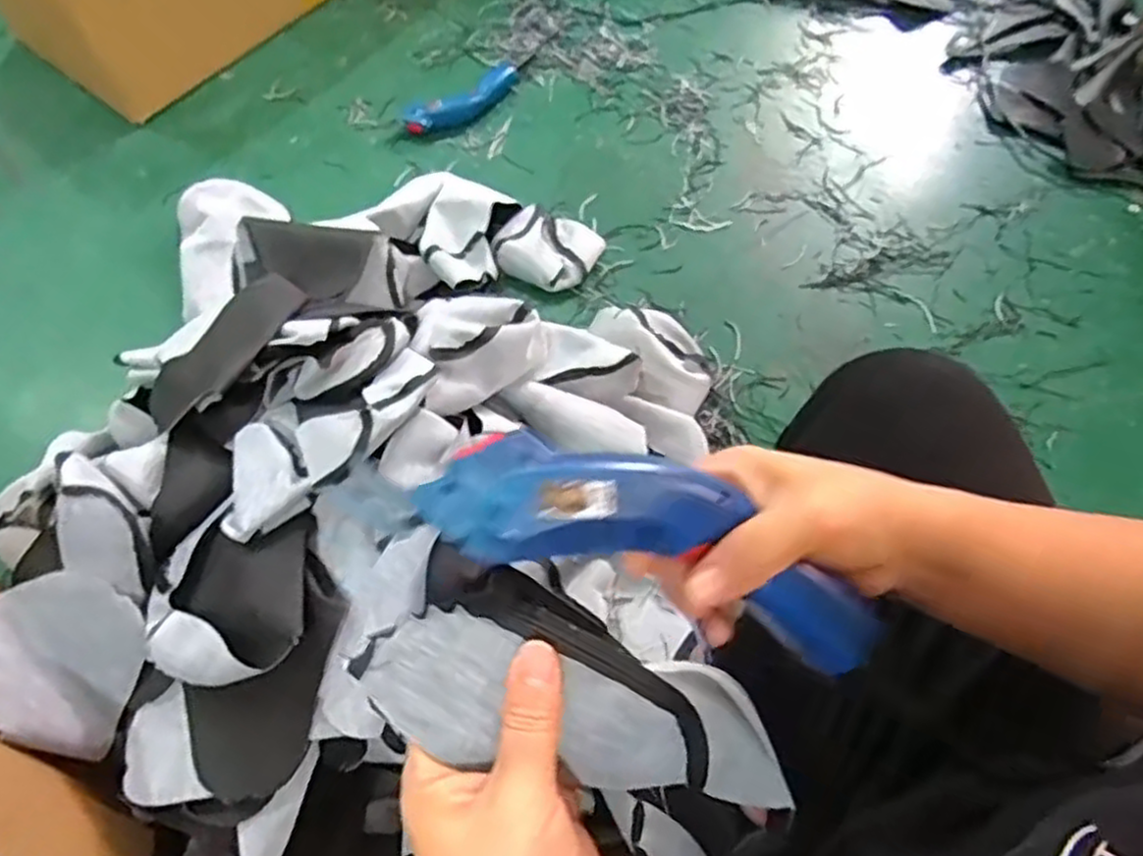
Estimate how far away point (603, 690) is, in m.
0.286
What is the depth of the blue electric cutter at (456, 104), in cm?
121.9
